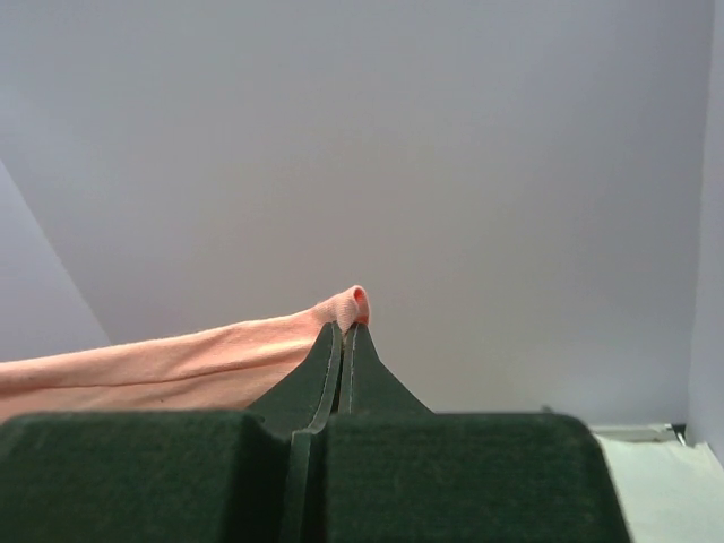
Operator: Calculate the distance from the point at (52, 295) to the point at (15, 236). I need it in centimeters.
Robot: 13.9 cm
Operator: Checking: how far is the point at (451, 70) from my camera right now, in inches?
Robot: 24.7 in
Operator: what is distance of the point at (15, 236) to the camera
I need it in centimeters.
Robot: 88.5 cm
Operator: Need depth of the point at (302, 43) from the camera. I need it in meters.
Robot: 0.652 m
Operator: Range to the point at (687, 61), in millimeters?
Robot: 561 mm
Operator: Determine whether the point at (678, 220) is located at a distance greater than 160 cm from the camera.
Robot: nope
